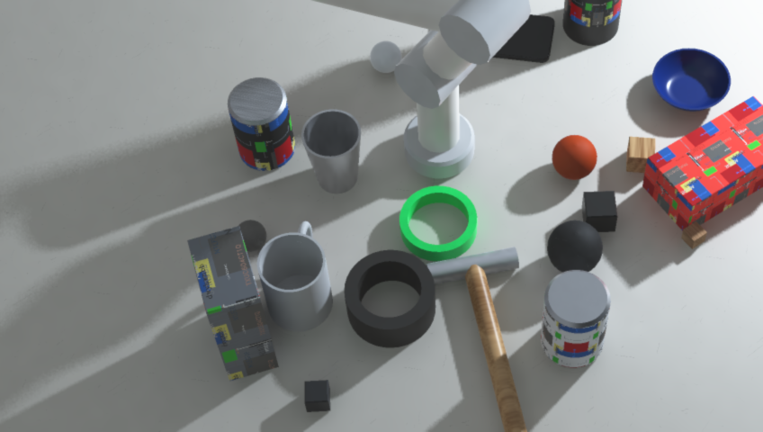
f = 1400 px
Query: Find the depth of the box at (x=709, y=166).
Result: 1.70 meters.
Query: What depth does the camera see the ball at (x=574, y=157) at?
Result: 1.74 meters.
Query: Find the depth of point (x=560, y=246).
Result: 1.67 meters.
Query: Please determine how far apart the mug at (x=292, y=272) and the bowl at (x=691, y=79) are.
Result: 0.59 meters.
